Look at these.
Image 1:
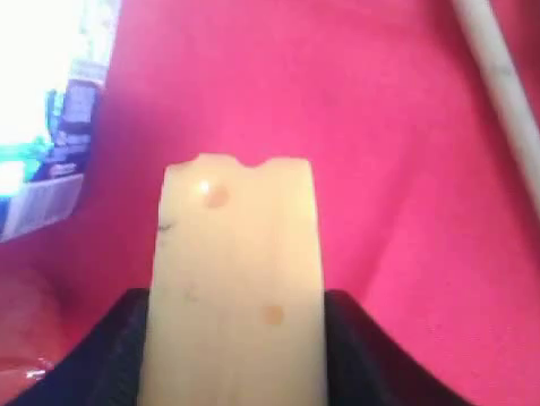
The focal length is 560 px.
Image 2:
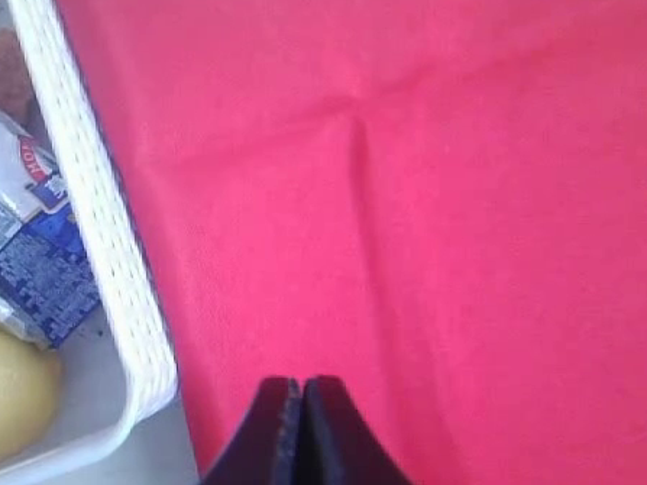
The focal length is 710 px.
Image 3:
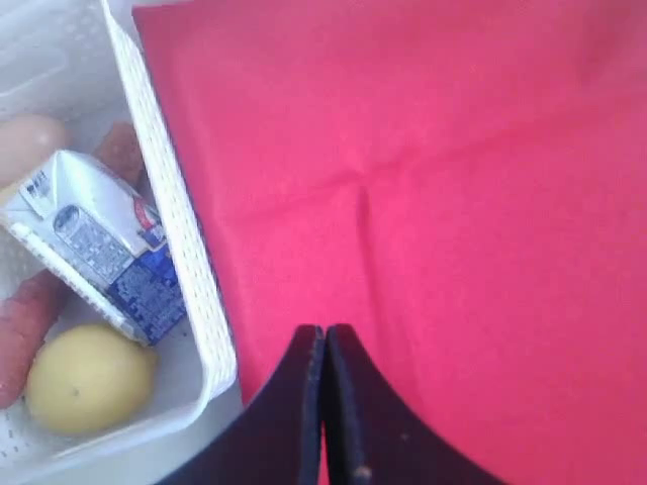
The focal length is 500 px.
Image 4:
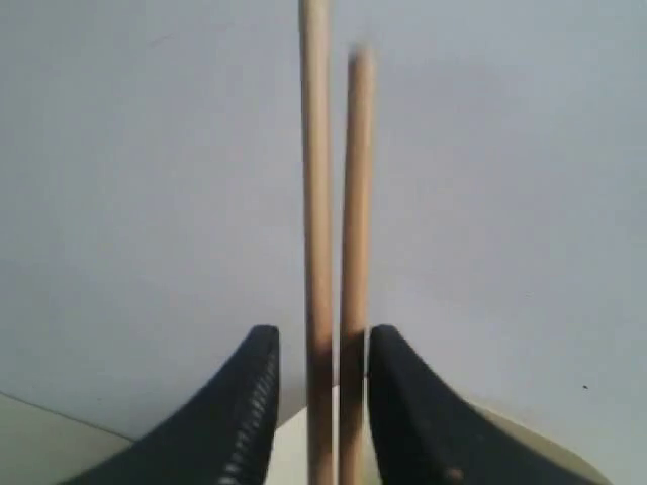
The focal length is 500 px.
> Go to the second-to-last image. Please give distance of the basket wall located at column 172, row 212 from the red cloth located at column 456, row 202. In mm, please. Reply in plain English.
That's roughly 152 millimeters.
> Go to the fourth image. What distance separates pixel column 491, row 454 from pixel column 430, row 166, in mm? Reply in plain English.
It's about 214 millimeters.
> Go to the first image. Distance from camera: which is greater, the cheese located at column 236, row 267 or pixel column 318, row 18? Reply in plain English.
It would be pixel column 318, row 18.
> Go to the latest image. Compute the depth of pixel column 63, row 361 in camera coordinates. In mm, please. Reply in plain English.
Looks like 497 millimeters.
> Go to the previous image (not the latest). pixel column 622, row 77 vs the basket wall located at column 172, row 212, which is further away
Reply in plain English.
Pixel column 622, row 77 is further.
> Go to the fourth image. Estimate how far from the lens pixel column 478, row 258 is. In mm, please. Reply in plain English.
It's about 278 millimeters away.
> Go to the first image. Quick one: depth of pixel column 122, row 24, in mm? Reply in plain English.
Looks like 148 millimeters.
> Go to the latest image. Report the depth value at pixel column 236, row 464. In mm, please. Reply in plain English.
Estimated at 66 millimeters.
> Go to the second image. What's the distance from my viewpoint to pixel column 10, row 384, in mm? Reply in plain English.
It's roughly 252 millimeters from the lens.
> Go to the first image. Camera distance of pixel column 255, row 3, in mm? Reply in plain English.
It's about 142 millimeters away.
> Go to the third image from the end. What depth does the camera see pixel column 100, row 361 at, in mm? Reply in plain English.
Around 290 millimeters.
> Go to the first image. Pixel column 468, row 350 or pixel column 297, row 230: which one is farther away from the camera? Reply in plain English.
Pixel column 468, row 350 is deeper.
